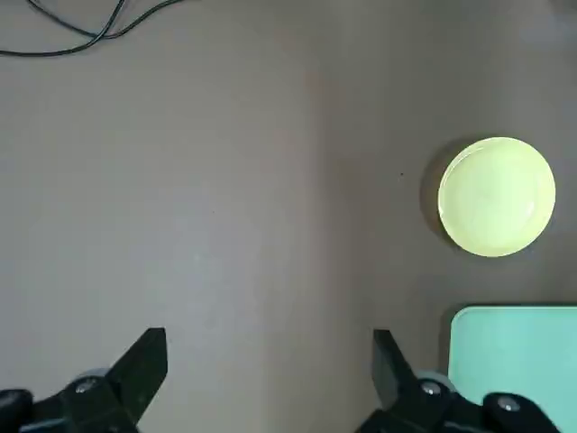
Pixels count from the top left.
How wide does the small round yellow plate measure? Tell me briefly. Roughly 18.5 cm.
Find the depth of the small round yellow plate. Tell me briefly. Around 55.3 cm.
